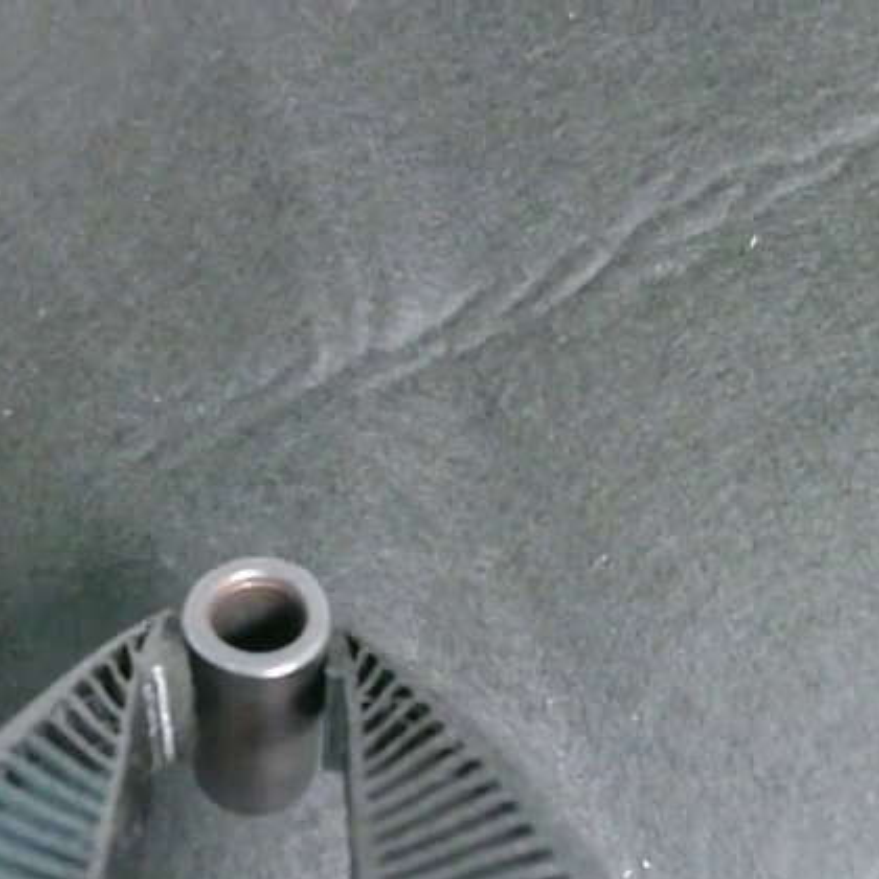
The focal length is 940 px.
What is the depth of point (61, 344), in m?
0.210
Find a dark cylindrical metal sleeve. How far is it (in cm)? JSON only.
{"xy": [258, 612], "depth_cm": 13.3}
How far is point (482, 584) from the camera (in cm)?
18.7
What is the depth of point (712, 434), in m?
0.188
